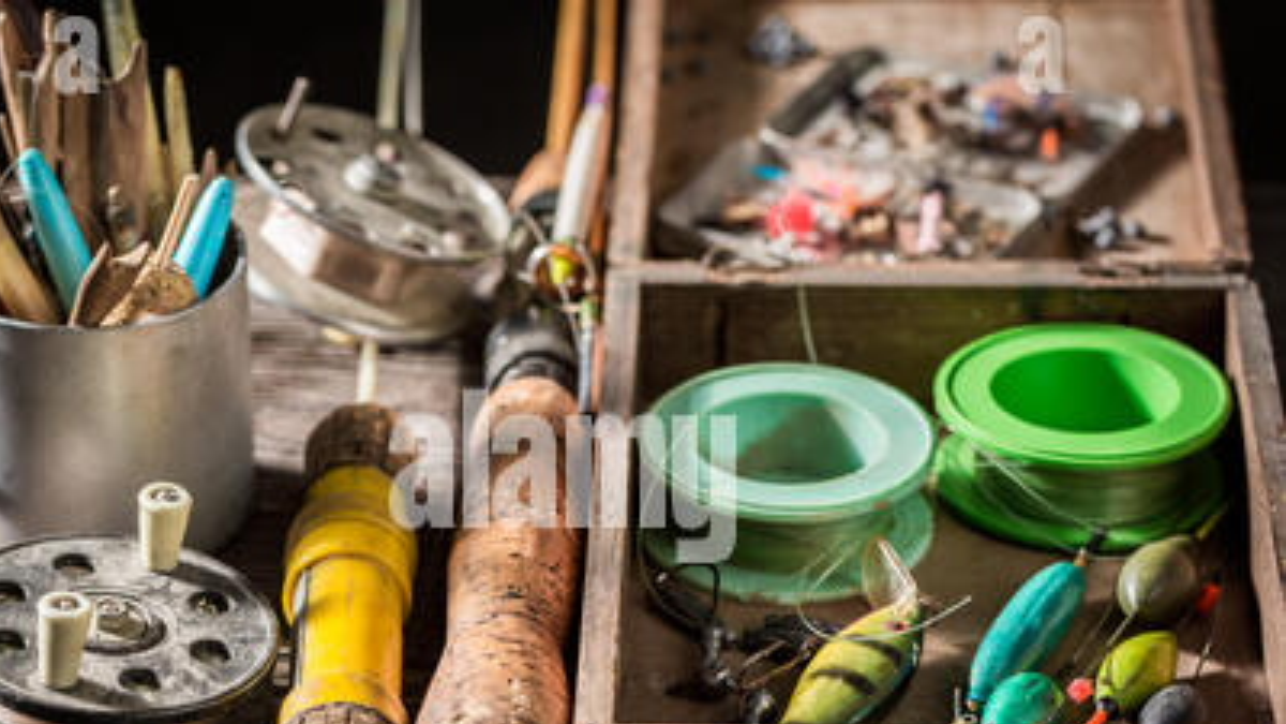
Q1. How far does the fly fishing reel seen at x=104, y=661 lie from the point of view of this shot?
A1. Close to 90.8 centimetres.

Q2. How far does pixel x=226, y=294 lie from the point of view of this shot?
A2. Close to 98.0 centimetres.

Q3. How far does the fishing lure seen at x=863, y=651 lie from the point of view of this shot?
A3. Close to 93.2 centimetres.

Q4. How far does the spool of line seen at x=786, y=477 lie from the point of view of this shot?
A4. Close to 104.5 centimetres.

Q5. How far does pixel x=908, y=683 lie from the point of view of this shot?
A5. Close to 95.0 centimetres.

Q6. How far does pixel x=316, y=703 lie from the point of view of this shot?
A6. Close to 90.7 centimetres.

